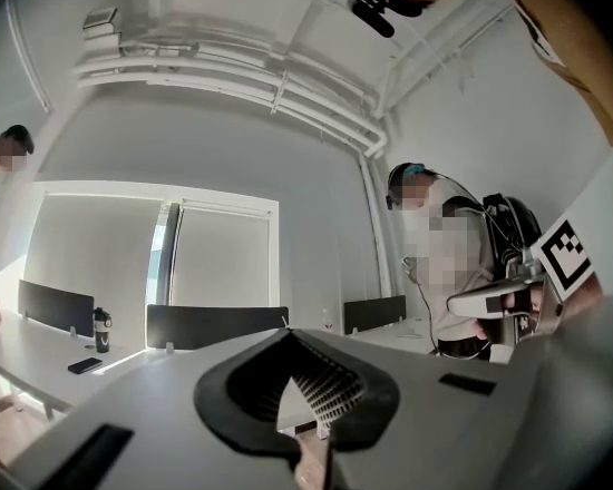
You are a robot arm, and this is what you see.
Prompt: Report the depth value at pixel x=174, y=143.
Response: About 1010 mm from the camera.

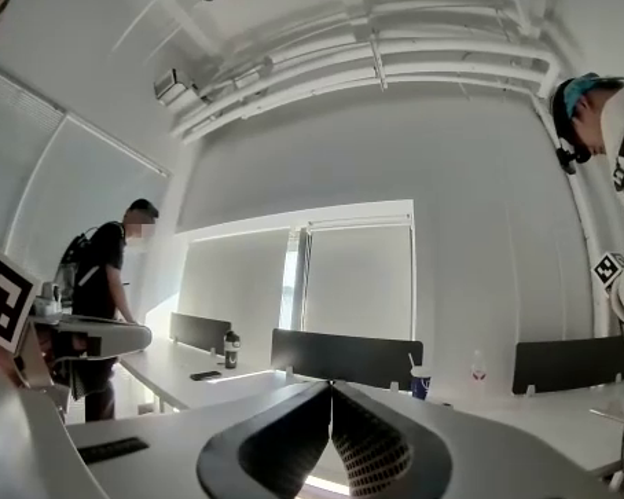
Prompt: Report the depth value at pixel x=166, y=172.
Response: About 2018 mm from the camera.

